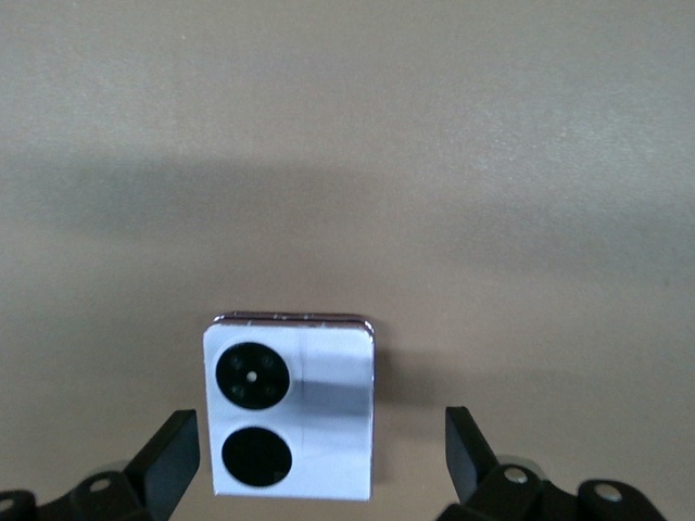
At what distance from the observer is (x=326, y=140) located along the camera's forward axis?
173 mm

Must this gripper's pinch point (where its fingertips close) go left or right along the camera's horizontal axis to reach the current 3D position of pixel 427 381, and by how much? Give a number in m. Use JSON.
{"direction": "right", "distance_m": 0.046}

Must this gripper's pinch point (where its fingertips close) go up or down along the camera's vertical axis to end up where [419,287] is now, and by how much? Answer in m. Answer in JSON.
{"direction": "up", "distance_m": 0.049}

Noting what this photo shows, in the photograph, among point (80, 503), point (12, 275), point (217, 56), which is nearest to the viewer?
point (80, 503)

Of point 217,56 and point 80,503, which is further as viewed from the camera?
point 217,56

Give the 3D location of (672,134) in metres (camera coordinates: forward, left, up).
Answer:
(0.166, -0.129, 0.051)

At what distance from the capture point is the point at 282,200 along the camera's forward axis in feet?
0.588

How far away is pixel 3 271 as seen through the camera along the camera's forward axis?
19.2 centimetres

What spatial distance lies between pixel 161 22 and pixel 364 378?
0.548 ft

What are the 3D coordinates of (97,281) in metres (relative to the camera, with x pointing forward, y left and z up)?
(0.191, 0.116, -0.009)

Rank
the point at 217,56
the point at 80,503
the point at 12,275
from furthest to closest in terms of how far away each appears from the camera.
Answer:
the point at 12,275
the point at 217,56
the point at 80,503

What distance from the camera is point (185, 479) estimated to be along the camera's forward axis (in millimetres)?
136

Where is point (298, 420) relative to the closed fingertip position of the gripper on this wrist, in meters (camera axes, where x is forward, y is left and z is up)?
(0.017, 0.012, -0.009)

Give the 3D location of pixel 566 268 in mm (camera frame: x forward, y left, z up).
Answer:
(179, -92, -3)

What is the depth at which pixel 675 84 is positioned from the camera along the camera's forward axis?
0.533ft

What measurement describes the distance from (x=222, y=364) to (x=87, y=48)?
5.57 inches

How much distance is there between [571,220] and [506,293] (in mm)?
40

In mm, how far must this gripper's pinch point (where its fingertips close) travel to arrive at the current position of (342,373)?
19

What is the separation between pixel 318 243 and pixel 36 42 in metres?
0.142

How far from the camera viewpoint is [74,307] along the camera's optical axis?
0.194 metres

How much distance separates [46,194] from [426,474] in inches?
8.57

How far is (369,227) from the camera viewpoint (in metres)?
0.180

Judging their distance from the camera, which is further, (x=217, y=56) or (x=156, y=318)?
(x=156, y=318)

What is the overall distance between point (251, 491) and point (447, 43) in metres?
0.209

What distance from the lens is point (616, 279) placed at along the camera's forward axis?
0.586ft

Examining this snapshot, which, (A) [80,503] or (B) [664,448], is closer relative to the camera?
(A) [80,503]

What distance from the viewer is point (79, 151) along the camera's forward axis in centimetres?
17.9
